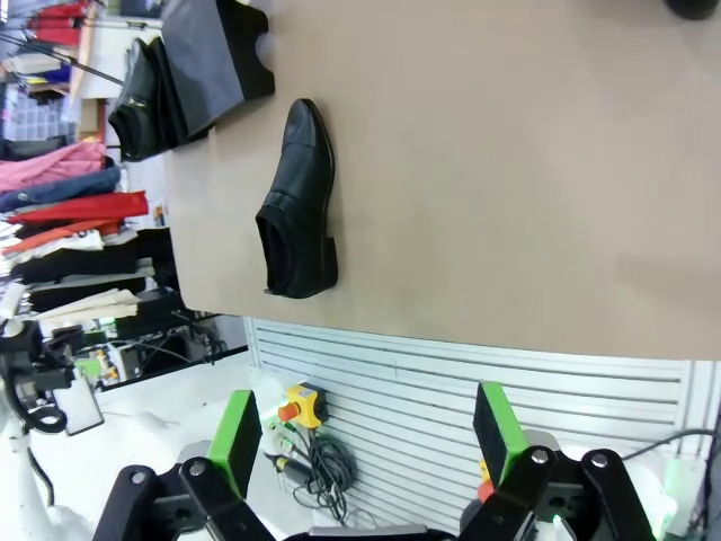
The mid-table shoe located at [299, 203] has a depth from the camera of 0.51 meters.
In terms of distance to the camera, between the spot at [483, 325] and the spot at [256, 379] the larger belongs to the spot at [256, 379].
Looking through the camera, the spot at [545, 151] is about 0.34 meters away.
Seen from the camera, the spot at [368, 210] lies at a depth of 0.51 meters.
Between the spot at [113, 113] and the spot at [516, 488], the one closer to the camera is the spot at [516, 488].
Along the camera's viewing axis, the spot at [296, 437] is 0.92 meters out.
